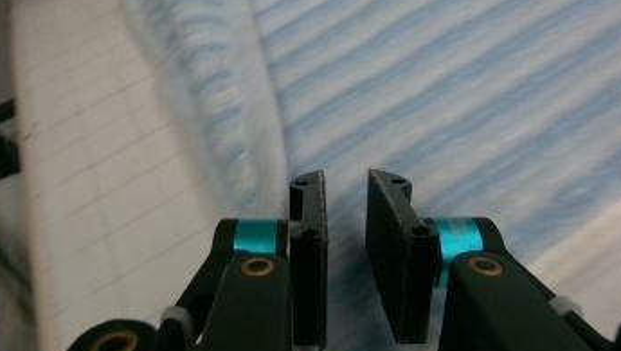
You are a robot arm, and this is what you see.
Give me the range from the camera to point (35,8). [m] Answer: approx. 0.263 m
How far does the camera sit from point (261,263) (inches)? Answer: approx. 2.7 in
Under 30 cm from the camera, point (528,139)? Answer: yes
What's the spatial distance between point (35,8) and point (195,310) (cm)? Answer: approx. 28.9 cm
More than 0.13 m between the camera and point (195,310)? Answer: no
